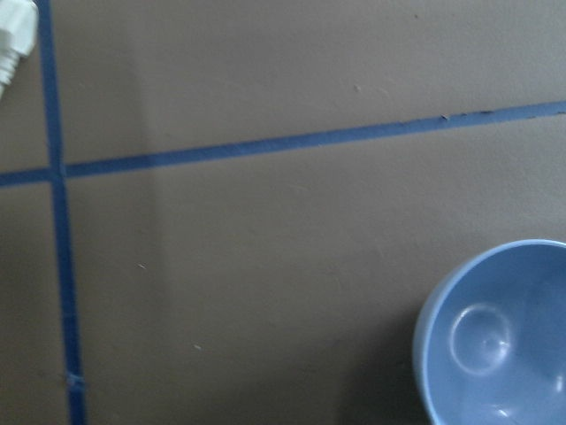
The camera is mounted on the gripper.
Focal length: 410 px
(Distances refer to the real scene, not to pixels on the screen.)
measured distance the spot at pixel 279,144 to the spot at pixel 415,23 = 134 millimetres
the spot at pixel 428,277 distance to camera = 276 millimetres
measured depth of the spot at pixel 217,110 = 279 millimetres
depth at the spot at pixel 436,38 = 296 millimetres
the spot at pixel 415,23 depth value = 296 millimetres
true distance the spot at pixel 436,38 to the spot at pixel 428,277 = 171 millimetres
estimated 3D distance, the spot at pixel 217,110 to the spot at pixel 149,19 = 80 millimetres
